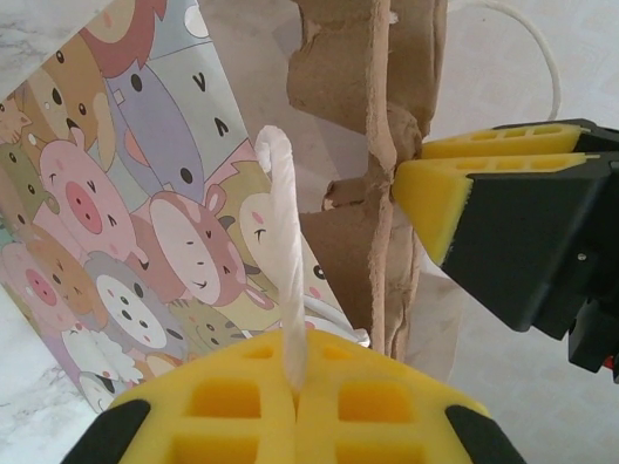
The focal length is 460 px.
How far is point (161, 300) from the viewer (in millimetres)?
196

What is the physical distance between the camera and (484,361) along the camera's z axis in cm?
65.3

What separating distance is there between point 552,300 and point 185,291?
131 mm

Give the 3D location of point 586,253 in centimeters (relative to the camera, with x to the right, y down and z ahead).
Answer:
(8.5, 0.7, 14.3)

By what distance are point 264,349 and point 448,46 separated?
52.4 centimetres

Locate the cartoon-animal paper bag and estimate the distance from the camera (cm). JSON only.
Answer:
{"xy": [121, 189], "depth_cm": 16.9}

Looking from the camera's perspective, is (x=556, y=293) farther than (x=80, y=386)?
No

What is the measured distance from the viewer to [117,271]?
0.204 meters

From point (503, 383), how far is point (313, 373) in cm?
66.6

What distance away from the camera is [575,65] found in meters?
0.474

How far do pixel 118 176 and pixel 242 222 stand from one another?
0.056m

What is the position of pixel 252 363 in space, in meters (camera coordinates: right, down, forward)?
(-0.009, 0.021, 0.076)

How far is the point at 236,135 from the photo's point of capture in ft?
0.414

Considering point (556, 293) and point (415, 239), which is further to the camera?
point (415, 239)

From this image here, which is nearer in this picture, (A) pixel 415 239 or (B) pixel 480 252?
(B) pixel 480 252

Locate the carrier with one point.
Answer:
(349,73)

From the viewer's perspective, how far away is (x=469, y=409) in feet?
0.210

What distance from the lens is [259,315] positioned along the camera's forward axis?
16.4cm

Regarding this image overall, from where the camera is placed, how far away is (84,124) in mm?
161
